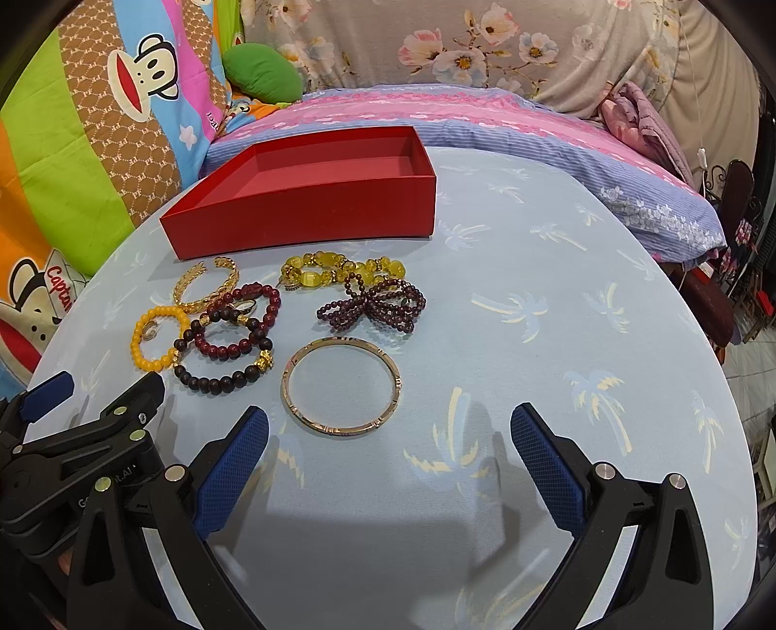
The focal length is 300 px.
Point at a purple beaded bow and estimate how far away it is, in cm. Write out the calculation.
Location: (376, 303)
Endpoints: (335, 301), (425, 303)
Apparent span = sqrt((425 - 335)**2 + (303 - 301)**2) = 90 px
Real span ~ 5.2 cm
Depth = focal length * real span / apparent span = 300 * 5.2 / 90 = 17.3 cm
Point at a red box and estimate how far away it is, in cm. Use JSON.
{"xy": [367, 182], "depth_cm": 19.1}
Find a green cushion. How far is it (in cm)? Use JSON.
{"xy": [279, 82], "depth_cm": 70.8}
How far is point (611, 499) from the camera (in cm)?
5.0
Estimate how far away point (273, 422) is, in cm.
13.4
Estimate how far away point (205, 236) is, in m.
0.215
